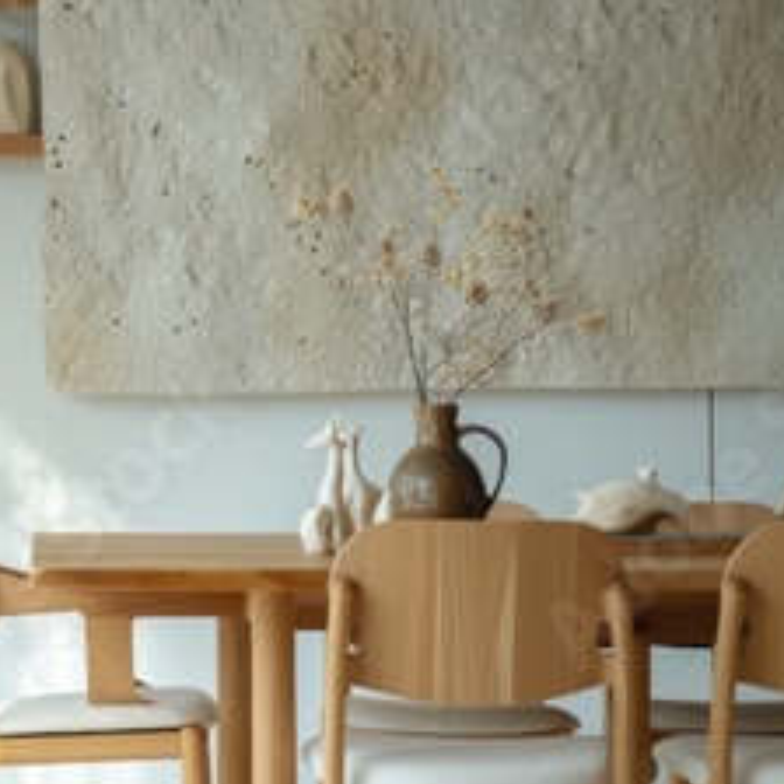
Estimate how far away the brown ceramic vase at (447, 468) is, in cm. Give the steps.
Edge pixels: (392, 470), (508, 469)
Real span ≈ 19.0 cm
Apparent span = √((508 - 392)² + (470 - 469)²) = 116 px
Focal length ≈ 2440 px
Depth = focal length · real span / apparent span = 2440 · 19.0 / 116 = 399.7 cm
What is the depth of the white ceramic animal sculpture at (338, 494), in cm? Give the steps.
Edge pixels: (337, 416), (323, 555)
Real span ≈ 23.4 cm
Apparent span = √((337 - 323)² + (555 - 416)²) = 140 px
Depth = focal length · real span / apparent span = 2440 · 23.4 / 140 = 407.8 cm
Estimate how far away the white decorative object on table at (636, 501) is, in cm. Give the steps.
Edge pixels: (571, 518), (688, 506)
Real span ≈ 20.6 cm
Apparent span = √((688 - 571)² + (518 - 506)²) = 118 px
Depth = focal length · real span / apparent span = 2440 · 20.6 / 118 = 426.0 cm
